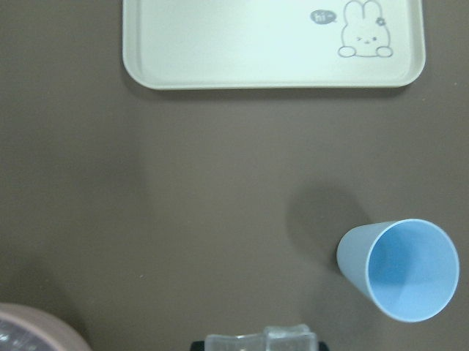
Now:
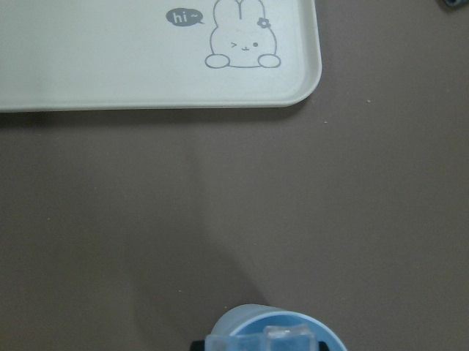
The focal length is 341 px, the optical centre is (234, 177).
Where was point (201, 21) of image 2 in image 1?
[335, 20]
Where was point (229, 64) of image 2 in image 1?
[355, 54]
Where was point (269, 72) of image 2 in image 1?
[384, 61]
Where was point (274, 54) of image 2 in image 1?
[388, 46]
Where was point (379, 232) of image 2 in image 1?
[458, 181]
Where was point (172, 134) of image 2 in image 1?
[315, 106]
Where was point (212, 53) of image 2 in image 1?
[343, 46]
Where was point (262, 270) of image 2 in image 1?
[377, 204]
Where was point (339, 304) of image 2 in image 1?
hidden
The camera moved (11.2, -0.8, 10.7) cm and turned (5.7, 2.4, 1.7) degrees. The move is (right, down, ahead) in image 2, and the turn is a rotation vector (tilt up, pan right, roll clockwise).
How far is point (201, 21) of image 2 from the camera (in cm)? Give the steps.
Same point in image 1: (335, 20)
Lens distortion: small
Corrected for the turn = (335, 20) rotated by (-5.7, -2.4, -1.7) degrees = (312, 58)
Parallax in x = 312 - 201 = 111 px
Pixels from centre = 312 - 234 = 78 px
Depth = (focal length * move right - pixels from centre * move ahead) / parallax = (341 * 11.2 - 78 * 10.7) / 111 = (3819.2 - 834.6) / 111 = 2984.6 / 111 = 26.9 cm
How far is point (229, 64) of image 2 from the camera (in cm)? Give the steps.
Same point in image 1: (355, 54)
Lens distortion: small
Corrected for the turn = (355, 54) rotated by (-5.7, -2.4, -1.7) degrees = (333, 89)
Parallax in x = 333 - 229 = 104 px
Pixels from centre = 333 - 234 = 99 px
Depth = (focal length * move right - pixels from centre * move ahead) / parallax = (341 * 11.2 - 99 * 10.7) / 104 = (3819.2 - 1059.3) / 104 = 2759.9 / 104 = 26.5 cm
